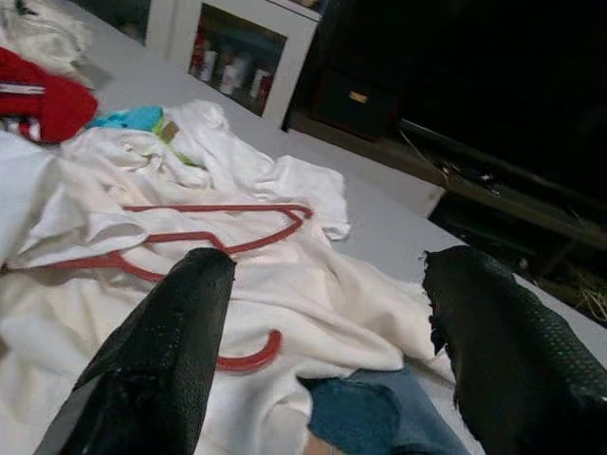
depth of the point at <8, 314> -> around 207 mm
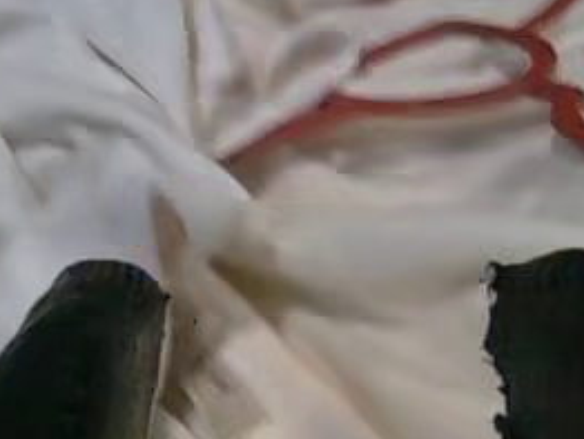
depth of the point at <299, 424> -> around 189 mm
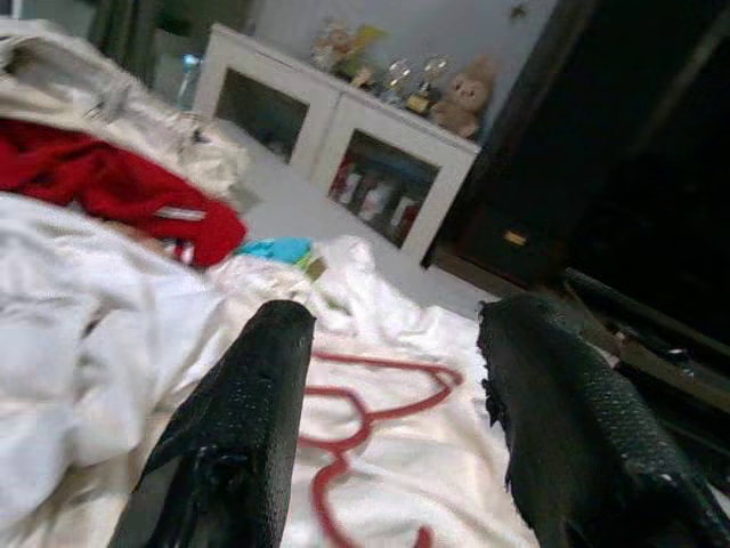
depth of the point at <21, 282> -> around 262 mm
